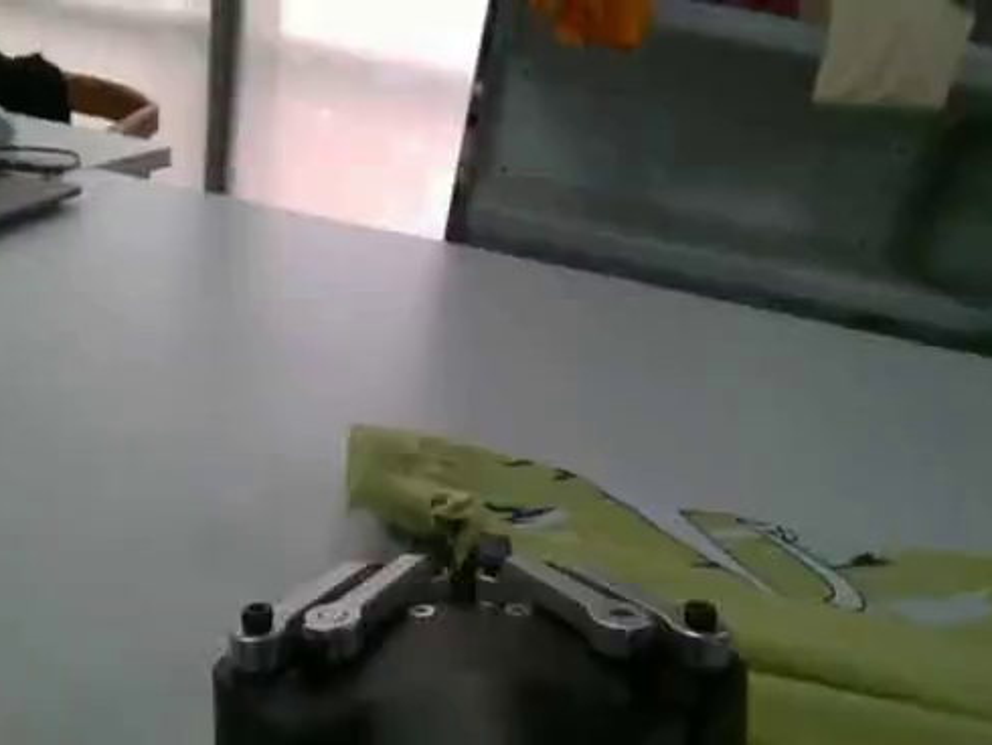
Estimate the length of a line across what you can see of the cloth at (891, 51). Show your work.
Real span ≈ 19.1 cm
Opposite edges: (827, 48), (962, 56)
Span in the image = √((962 - 827)² + (56 - 48)²) = 135 px
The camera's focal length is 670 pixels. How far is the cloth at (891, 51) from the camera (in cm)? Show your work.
Depth = focal length × real span / span in the image = 670 × 19.1 / 135 = 94.8 cm
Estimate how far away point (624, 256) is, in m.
1.133
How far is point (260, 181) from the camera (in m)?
1.787
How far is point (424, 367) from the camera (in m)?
0.382
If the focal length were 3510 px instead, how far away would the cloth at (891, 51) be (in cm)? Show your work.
Depth = focal length × real span / span in the image = 3510 × 19.1 / 135 = 496.6 cm
